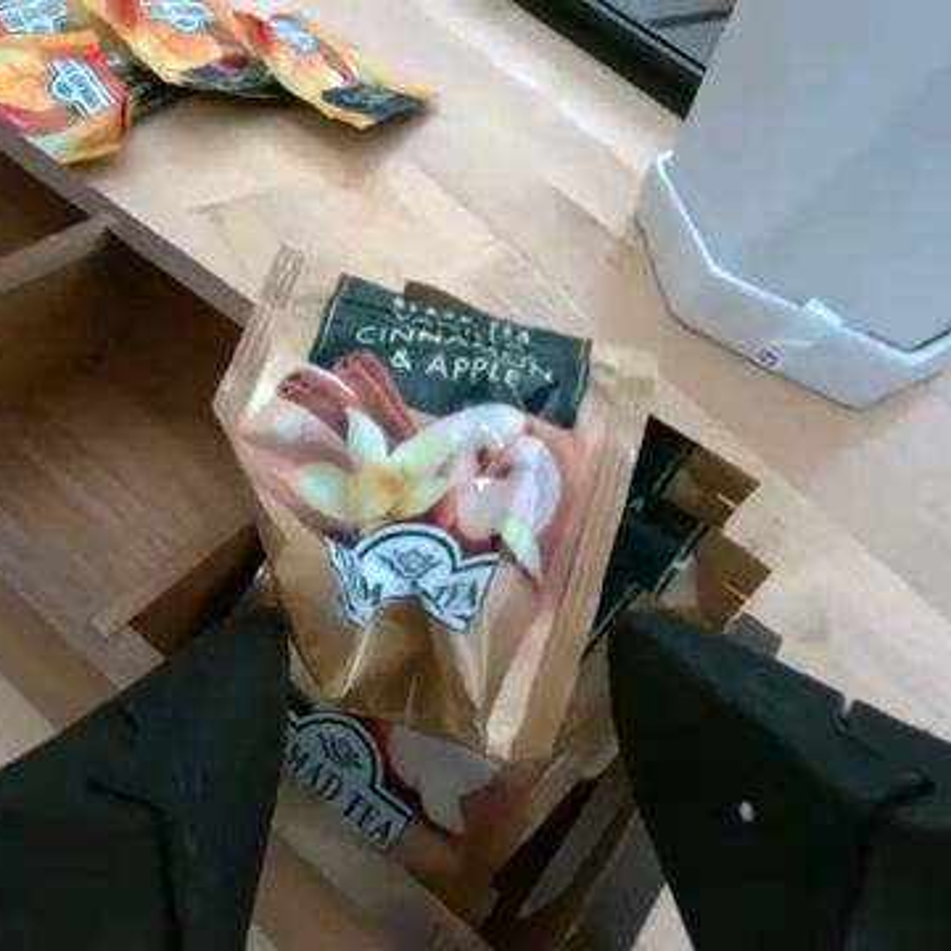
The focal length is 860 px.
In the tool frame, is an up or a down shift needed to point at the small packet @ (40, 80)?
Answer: Go up.
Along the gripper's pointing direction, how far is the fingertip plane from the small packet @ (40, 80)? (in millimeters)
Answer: 217 millimeters in the pointing direction.
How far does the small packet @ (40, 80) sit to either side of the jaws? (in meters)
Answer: It comes to 0.120 meters to the left.
